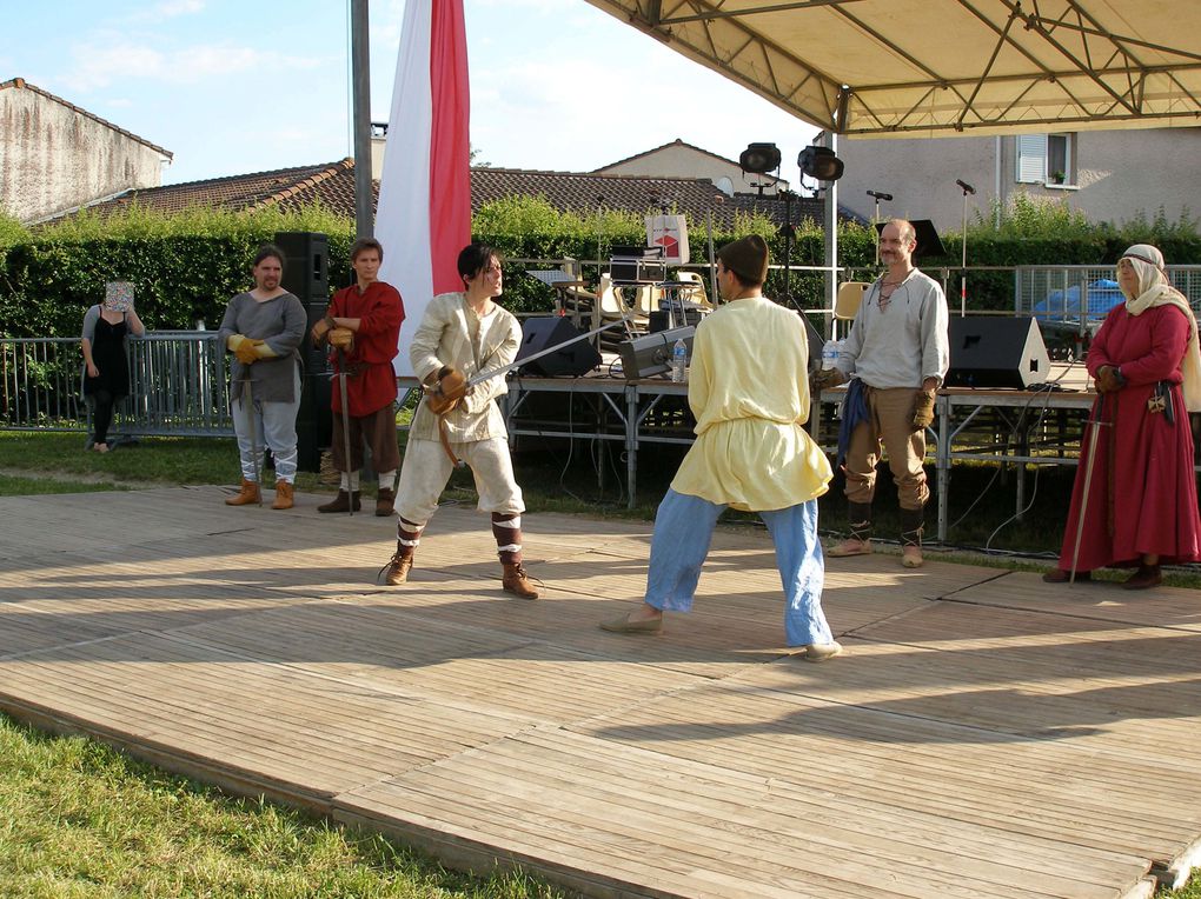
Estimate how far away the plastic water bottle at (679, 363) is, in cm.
968.0
